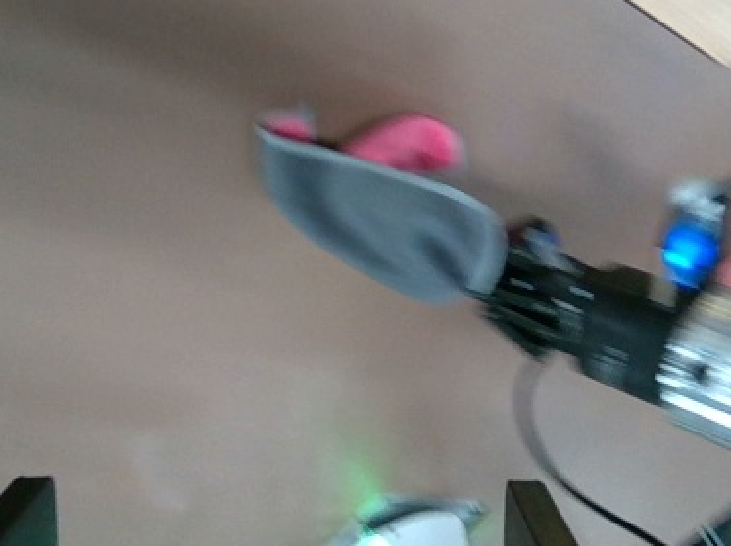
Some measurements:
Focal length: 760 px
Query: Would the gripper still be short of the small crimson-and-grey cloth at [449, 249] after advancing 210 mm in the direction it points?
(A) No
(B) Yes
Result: (B)
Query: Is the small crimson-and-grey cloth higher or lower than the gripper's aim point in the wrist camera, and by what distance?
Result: 3 mm up.
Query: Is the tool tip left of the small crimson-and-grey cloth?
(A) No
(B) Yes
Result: (B)
